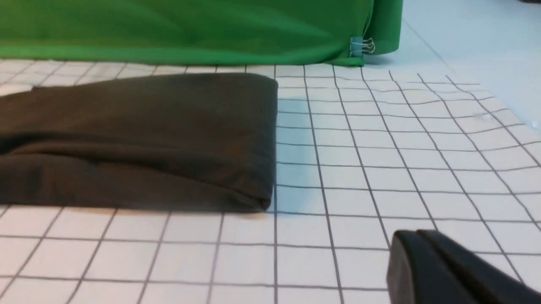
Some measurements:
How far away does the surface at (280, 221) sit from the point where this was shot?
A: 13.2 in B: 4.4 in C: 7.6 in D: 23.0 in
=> A
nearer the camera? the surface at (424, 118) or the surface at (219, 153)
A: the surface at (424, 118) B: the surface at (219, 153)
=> B
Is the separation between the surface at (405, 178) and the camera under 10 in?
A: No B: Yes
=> A
